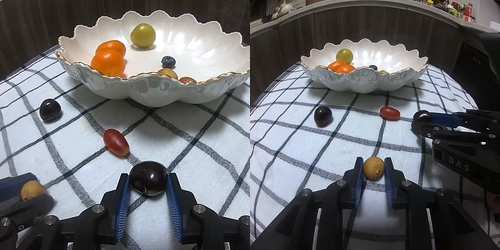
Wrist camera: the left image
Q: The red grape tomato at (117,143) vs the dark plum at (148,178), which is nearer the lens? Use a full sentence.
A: In this photo, of the red grape tomato at (117,143) and the dark plum at (148,178), the one closer to the camera is the dark plum.
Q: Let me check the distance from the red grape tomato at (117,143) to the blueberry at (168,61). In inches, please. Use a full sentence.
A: The blueberry at (168,61) lies at a distance from the red grape tomato at (117,143) of about 5.9 in.
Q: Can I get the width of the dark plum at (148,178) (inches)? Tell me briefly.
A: The width of the dark plum at (148,178) is 1.1 in.
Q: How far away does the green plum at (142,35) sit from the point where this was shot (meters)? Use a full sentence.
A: Relative to the camera, the green plum at (142,35) sits at a depth of 0.248 m.
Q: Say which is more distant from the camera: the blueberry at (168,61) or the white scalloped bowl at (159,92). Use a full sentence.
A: Ranking the blueberry at (168,61) and the white scalloped bowl at (159,92) by depth, the farther comes out as the blueberry.
